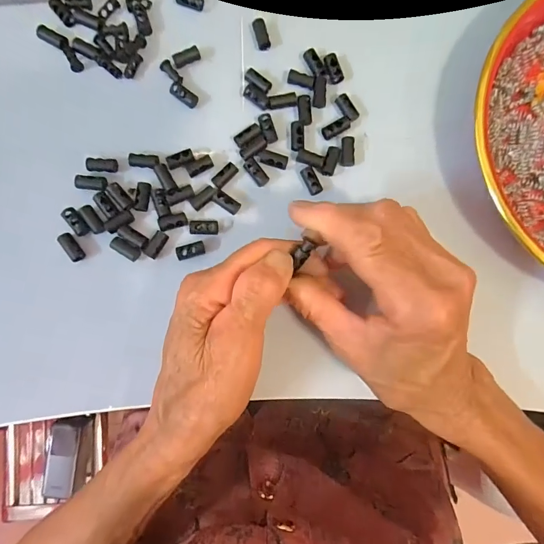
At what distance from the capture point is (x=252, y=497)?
0.283 m

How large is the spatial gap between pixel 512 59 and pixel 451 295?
192 millimetres

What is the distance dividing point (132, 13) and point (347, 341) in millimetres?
256

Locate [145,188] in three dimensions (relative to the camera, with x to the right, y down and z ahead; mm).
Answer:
(-82, -54, 243)

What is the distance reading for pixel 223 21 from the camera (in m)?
0.259

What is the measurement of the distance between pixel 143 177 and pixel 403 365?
19.3 centimetres

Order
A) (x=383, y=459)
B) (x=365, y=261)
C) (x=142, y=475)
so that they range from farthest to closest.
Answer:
(x=383, y=459), (x=142, y=475), (x=365, y=261)

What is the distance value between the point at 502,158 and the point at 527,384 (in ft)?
0.488

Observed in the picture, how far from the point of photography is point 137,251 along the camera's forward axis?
0.241m

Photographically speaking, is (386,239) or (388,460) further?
(388,460)

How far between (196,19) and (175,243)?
15.5cm

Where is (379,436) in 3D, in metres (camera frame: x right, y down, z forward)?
(0.108, 0.165, 0.377)

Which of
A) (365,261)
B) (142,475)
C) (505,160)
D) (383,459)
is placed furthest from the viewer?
(383,459)

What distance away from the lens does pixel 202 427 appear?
173mm

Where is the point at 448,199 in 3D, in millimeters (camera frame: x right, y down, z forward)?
(118, -49, 252)

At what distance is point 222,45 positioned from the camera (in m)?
0.258

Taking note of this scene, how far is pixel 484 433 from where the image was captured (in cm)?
20.0

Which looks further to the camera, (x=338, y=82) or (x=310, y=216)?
(x=338, y=82)

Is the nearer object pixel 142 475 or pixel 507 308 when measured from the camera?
pixel 142 475

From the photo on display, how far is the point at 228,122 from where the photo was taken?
25.4 centimetres

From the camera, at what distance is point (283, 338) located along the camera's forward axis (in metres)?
0.249

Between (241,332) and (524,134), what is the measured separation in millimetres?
229

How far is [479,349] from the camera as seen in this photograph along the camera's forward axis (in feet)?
0.821
